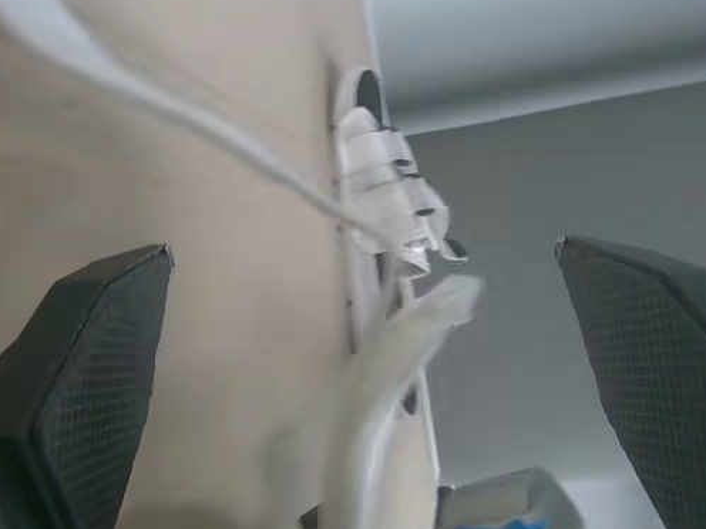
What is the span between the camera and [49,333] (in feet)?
0.22

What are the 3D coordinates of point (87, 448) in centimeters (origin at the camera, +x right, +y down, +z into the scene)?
(-3.2, 2.2, 6.6)

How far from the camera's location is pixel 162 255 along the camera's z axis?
0.330ft

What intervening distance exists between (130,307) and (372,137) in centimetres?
33.5

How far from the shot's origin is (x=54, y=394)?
0.06m

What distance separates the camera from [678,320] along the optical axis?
2.91 inches

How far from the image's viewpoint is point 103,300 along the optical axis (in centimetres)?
7.3

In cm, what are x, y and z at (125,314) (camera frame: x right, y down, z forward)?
(-3.3, 0.7, 8.0)

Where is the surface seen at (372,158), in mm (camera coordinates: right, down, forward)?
(14, -75, 396)

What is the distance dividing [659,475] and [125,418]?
2.88 inches

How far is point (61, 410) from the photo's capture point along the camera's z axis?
61 millimetres

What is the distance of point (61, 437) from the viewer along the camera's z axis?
61mm

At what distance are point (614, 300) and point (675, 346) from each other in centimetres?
1.5

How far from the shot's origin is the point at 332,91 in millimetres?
430

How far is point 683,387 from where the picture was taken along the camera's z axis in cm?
7.3
